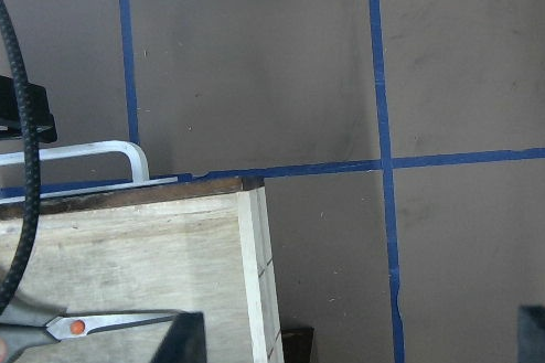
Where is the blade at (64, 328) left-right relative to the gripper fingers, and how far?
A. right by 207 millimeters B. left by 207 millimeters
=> B
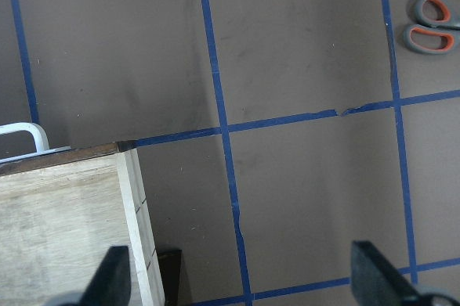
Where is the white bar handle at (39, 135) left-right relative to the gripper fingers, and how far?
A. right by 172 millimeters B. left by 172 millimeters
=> B
